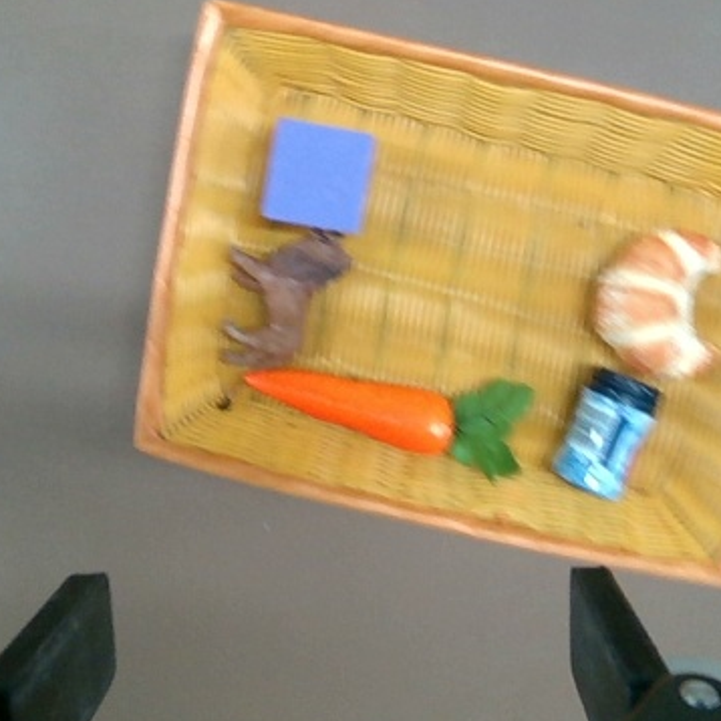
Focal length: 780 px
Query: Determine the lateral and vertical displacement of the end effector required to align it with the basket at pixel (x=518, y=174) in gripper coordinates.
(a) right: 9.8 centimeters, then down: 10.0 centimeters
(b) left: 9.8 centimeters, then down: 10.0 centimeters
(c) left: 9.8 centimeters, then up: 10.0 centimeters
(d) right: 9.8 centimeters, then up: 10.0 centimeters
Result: (d)
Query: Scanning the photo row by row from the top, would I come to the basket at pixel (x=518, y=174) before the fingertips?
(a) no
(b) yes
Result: (b)
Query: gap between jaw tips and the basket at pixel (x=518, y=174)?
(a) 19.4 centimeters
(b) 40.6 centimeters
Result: (b)
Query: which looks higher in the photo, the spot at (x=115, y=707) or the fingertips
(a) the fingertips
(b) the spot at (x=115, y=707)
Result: (a)
